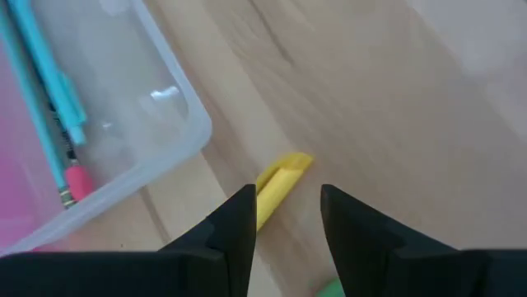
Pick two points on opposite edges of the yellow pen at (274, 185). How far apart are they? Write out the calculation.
Actual span ≈ 1.8 cm
Edge pixels: (261, 175), (286, 195)
Span in pixels = sqrt((286 - 261)^2 + (195 - 175)^2) = 32 px
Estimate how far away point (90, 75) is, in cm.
17.6
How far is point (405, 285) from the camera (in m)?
0.05
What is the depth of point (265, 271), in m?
0.14
